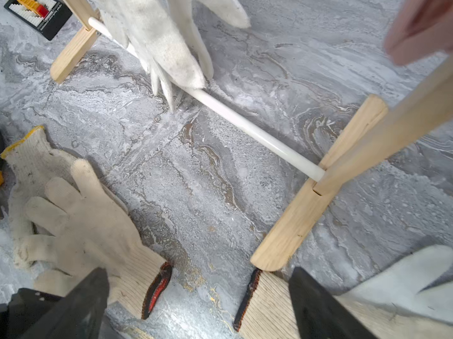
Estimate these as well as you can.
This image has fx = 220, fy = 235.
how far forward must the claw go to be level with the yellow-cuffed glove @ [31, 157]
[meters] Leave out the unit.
0.23
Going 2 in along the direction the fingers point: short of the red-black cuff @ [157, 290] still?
Yes.
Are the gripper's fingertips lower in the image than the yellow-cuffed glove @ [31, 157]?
Yes.
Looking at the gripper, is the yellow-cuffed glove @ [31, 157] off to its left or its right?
left
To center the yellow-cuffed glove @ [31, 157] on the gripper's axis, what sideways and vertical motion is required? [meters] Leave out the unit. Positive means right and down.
[-0.26, 0.06]
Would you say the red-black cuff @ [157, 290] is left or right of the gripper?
left
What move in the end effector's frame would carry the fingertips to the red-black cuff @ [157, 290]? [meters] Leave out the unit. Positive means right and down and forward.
[-0.05, 0.15, 0.10]
